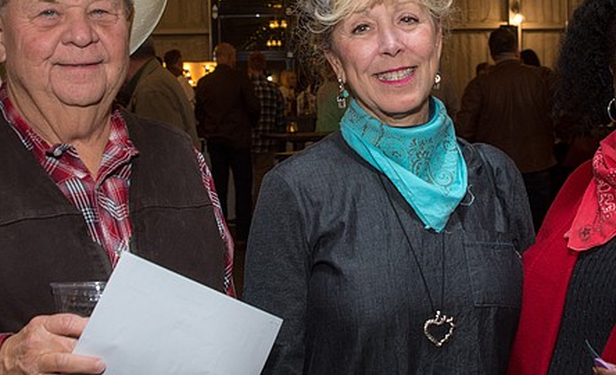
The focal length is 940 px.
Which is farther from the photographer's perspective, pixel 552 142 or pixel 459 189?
pixel 552 142

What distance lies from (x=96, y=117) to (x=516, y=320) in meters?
0.94

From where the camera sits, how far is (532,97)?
6387mm

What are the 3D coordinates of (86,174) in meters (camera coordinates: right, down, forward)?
(-0.42, -0.03, 1.79)

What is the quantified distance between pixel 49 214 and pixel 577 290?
1.06m

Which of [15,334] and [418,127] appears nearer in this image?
[15,334]

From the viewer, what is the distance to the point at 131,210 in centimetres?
182

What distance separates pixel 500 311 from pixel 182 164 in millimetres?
719

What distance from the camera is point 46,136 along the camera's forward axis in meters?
1.80

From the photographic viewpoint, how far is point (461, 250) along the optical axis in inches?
72.7

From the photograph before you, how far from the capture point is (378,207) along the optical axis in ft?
6.05

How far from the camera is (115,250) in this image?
69.3 inches

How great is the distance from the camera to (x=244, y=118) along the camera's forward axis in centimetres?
903

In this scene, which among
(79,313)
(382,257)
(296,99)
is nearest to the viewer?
(79,313)

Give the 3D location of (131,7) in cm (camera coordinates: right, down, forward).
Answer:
(-36, -37, 192)

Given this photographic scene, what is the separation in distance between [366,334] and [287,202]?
29 cm

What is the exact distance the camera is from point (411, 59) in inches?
74.6

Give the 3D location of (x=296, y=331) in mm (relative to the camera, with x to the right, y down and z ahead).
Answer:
(-21, 270, 1778)

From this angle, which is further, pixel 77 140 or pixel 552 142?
pixel 552 142

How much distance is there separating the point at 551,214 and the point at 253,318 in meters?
0.96

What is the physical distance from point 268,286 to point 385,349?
0.82 ft

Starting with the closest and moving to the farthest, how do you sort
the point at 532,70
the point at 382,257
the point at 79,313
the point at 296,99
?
the point at 79,313, the point at 382,257, the point at 532,70, the point at 296,99

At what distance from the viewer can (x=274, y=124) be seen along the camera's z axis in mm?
9949
